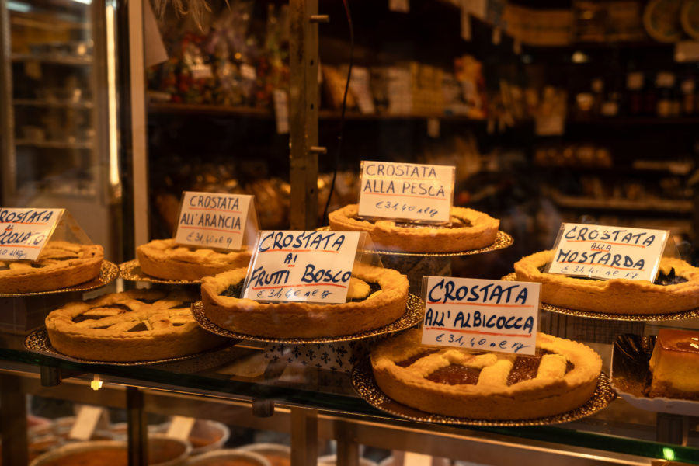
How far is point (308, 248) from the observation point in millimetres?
1036

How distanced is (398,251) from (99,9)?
1.86m

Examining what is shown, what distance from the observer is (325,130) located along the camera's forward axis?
5.46ft

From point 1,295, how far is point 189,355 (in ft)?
1.35

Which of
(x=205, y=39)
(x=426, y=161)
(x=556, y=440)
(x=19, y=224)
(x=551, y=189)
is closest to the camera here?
(x=556, y=440)

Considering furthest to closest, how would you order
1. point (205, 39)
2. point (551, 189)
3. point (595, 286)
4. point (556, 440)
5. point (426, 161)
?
point (551, 189)
point (426, 161)
point (205, 39)
point (595, 286)
point (556, 440)

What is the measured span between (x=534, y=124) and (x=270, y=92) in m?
2.57

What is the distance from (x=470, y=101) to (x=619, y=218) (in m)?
1.59

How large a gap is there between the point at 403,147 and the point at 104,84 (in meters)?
1.31

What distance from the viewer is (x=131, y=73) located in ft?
6.64

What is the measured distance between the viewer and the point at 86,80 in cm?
385

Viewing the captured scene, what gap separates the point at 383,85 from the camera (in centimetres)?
281

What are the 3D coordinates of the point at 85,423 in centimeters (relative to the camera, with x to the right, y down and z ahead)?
(-86, 62, 210)

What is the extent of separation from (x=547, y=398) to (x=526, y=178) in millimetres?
3462

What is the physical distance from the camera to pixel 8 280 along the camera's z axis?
1.19 meters

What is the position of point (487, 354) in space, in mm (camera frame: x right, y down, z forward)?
(201, 177, 944)

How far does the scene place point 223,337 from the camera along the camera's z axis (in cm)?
110

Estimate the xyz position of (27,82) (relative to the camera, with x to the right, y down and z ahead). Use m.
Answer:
(-1.86, -0.87, 3.75)

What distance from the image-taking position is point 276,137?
238cm

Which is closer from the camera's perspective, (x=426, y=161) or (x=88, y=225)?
(x=88, y=225)

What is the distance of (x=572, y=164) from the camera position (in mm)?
4488

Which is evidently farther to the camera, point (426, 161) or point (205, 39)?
point (426, 161)

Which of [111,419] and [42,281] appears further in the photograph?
[111,419]
